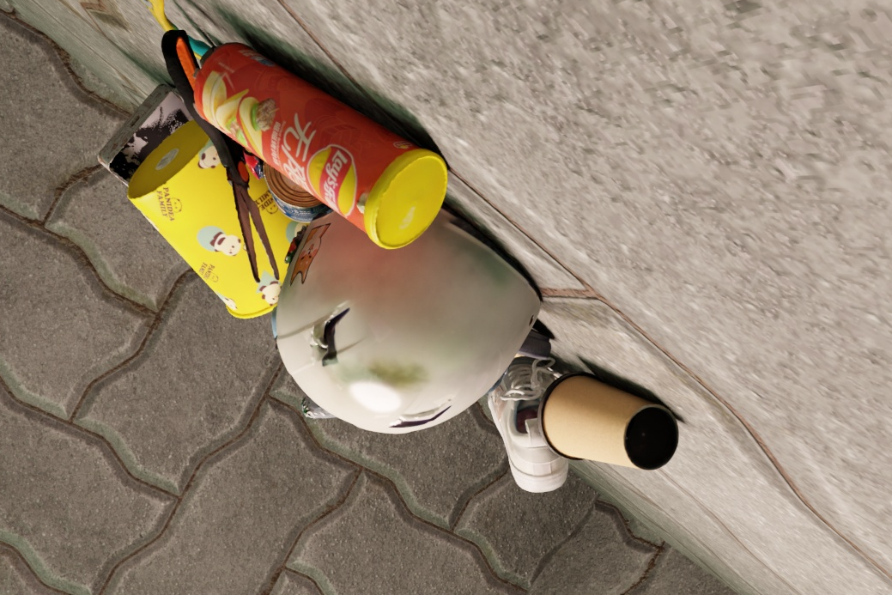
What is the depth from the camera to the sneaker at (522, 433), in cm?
94.4
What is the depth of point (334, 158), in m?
0.535
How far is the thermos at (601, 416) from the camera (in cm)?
77.6
